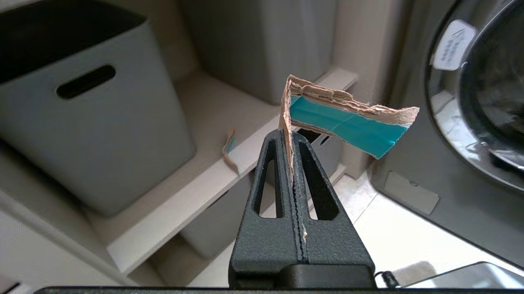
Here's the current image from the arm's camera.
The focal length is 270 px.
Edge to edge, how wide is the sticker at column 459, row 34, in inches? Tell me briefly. 2.0 inches
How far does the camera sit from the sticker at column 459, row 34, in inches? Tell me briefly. Estimated at 20.1 inches.
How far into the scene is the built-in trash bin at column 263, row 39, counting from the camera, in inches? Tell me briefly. Close to 21.6 inches.
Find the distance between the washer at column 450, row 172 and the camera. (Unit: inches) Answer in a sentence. The camera is 27.7 inches from the washer at column 450, row 172.
